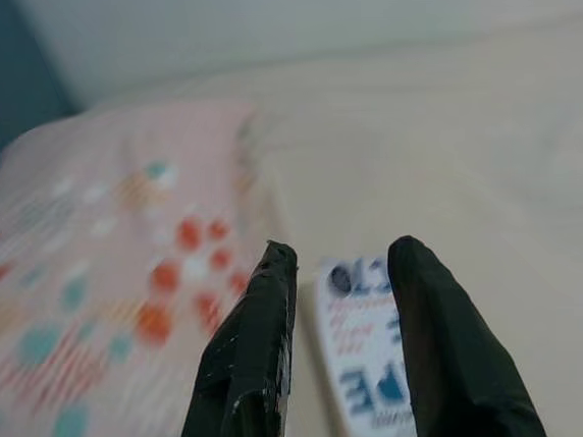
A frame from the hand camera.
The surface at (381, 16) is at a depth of 879 millimetres.
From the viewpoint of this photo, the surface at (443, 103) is 784 millimetres away.
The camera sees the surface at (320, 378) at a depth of 415 millimetres.
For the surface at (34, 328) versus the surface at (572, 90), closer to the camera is the surface at (34, 328).
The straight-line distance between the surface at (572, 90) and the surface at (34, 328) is 922 millimetres.
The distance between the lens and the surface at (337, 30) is 886 millimetres.
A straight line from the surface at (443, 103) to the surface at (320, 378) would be 589 millimetres long.
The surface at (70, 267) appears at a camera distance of 359 millimetres.
